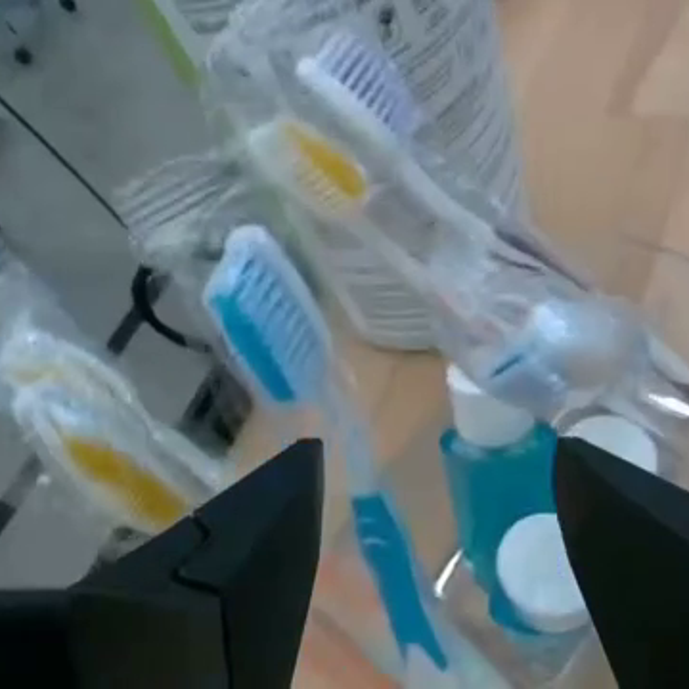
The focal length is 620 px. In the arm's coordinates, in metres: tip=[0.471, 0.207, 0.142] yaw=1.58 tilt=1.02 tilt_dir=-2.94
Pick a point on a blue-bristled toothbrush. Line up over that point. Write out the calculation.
Blue-bristled toothbrush: at (364, 517)
Spot straight below the gripper: (530, 633)
Gap right in the picture ≈ -0.023 m
Gap up in the picture ≈ 0.003 m
Picture right, in the arm's axes = (cos(yaw), sin(yaw)) = (cos(1.58), sin(1.58)) = (-0.009, 1.000)
Picture up, in the arm's axes = (-sin(yaw), cos(yaw)) = (-1.000, -0.009)
Move = gap right · picture right + gap up · picture up = -0.023 · (-0.009, 1.000) + 0.003 · (-1.000, -0.009) = (-0.003, -0.023) m
Target = tip + move = (0.471, 0.207) + (-0.003, -0.023) = (0.468, 0.184) m
Length of the move = √((-0.003)² + (-0.023)²) = 0.023 m
Already lined up (within 0.02 m)? 0.023 ≥ 0.02, so no
